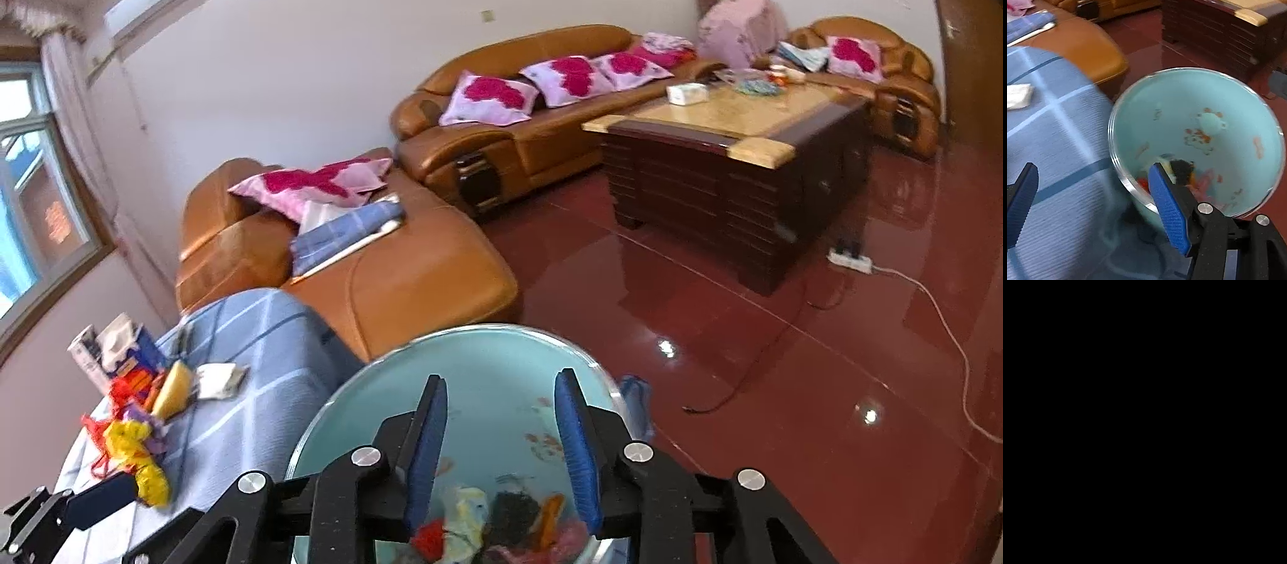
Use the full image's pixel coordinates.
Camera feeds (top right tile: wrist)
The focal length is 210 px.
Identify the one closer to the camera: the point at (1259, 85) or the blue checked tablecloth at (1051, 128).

the blue checked tablecloth at (1051, 128)

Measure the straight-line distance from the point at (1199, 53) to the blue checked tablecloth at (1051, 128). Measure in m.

1.343 m

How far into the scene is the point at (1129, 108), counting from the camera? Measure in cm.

27.8 cm

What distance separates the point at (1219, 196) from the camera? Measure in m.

0.383 m

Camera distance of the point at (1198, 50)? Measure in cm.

132.9 cm

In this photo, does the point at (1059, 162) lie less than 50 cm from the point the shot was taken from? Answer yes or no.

yes

